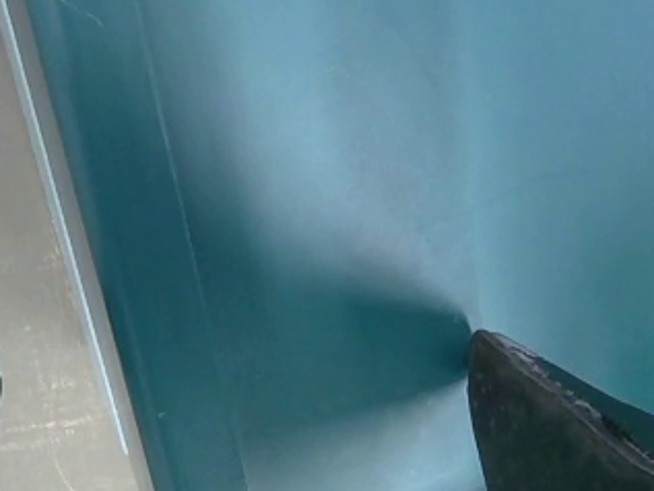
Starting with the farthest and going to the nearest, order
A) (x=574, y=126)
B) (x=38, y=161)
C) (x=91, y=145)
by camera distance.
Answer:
(x=38, y=161) > (x=574, y=126) > (x=91, y=145)

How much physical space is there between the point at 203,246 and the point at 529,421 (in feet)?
0.18

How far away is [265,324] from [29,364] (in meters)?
0.17

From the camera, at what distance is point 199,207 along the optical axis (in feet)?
0.42

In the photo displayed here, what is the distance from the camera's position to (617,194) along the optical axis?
0.17 meters

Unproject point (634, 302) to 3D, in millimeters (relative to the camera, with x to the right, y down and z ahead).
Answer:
(62, 12, 173)

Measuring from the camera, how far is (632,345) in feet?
0.57

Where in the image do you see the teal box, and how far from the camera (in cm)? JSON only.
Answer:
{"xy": [419, 166], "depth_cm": 14.6}

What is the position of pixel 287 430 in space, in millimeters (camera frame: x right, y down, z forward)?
(-7, 33, 143)

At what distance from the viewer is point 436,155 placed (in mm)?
147

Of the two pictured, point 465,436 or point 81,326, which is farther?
point 81,326

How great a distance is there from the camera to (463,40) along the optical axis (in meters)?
0.14

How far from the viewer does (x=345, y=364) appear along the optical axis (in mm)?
146

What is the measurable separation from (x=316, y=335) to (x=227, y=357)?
17mm

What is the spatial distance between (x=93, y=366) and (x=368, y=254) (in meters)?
0.17

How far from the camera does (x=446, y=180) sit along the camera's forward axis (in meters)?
0.15

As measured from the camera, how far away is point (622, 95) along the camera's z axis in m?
0.16
